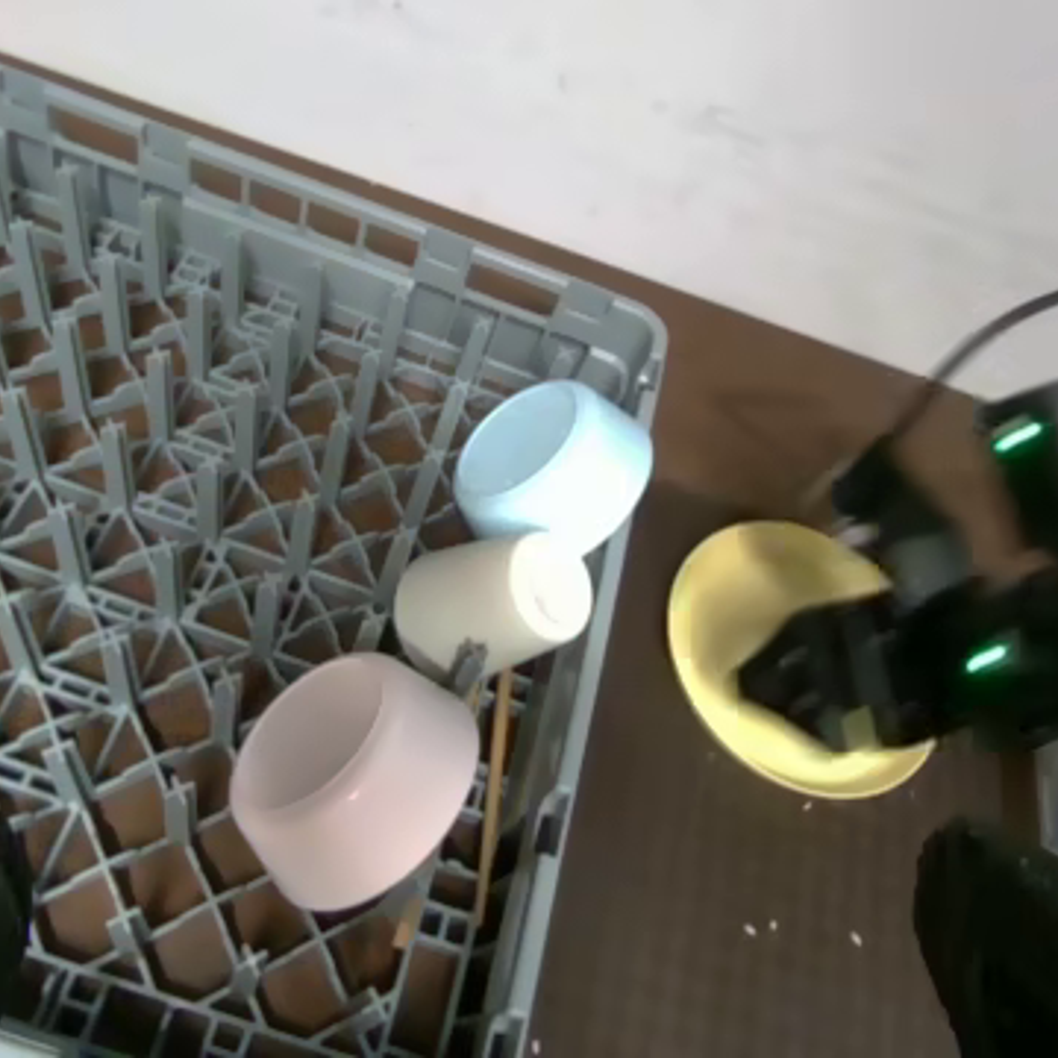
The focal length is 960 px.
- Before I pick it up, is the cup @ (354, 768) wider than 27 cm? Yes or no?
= No
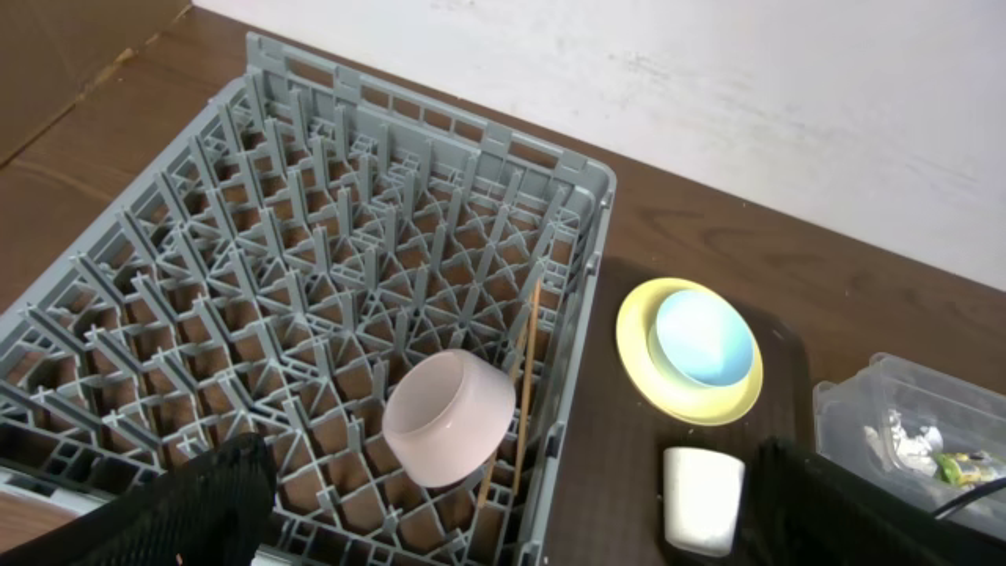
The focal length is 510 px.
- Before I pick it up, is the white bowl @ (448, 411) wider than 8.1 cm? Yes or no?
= Yes
